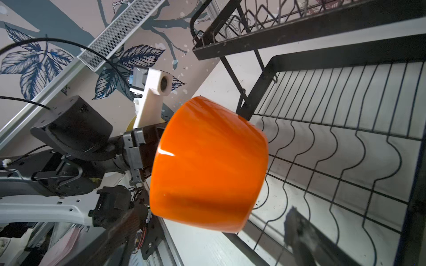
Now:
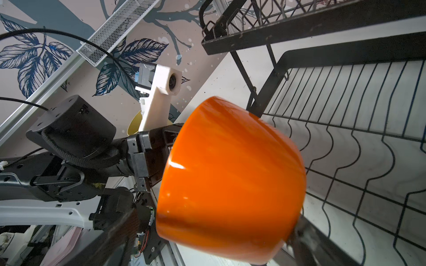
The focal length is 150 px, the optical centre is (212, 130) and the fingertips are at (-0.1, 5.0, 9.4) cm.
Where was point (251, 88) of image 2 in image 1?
[240, 90]
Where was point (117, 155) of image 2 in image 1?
[114, 150]
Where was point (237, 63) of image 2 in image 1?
[226, 67]
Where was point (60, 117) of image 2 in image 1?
[62, 114]
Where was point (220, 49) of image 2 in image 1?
[209, 55]
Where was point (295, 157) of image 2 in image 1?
[265, 146]
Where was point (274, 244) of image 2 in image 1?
[244, 215]
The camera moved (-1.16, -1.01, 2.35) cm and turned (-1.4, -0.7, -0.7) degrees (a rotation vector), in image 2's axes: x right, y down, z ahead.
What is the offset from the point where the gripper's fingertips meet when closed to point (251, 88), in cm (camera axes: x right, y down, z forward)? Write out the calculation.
Match in image 1: (240, 90)
Lens distortion: small
Without the rotation = (240, 90) rotated by (1.4, 0.7, 0.7) degrees = (243, 86)
Shift in x = 243 - 251 = -8 px, too small to triangulate
Estimated depth ≈ 31.4 cm
Right of the camera ≈ 8.1 cm
Down from the camera ≈ -8.2 cm
From the fingertips = (right, down, depth) - fingertips = (8.1, -8.2, 31.4) - (-0.1, 5.0, 9.4) = (8.2, -13.2, 22.0) cm
If I closed now, would that point be between the fingertips? no
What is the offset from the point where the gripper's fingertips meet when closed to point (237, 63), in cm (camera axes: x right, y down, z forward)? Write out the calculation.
Match in image 1: (226, 67)
Lens distortion: small
Without the rotation = (226, 67) rotated by (1.4, 0.7, 0.7) degrees = (229, 63)
Shift in x = 229 - 237 = -8 px, too small to triangulate
Estimated depth ≈ 27.4 cm
Right of the camera ≈ 4.6 cm
Down from the camera ≈ -11.6 cm
From the fingertips = (right, down, depth) - fingertips = (4.6, -11.6, 27.4) - (-0.1, 5.0, 9.4) = (4.7, -16.6, 18.0) cm
If I closed now, would that point be between the fingertips? no
